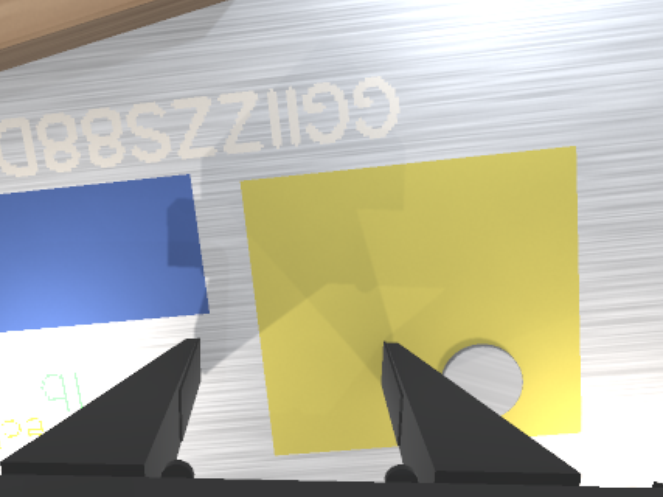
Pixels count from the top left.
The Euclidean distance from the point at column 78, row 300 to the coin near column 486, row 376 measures 0.103 m.
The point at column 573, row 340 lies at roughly 0.170 m from the camera.
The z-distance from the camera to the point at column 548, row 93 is 0.156 m.
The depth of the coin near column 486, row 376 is 0.169 m.
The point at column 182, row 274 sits 0.164 m from the camera.
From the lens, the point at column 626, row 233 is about 0.164 m away.
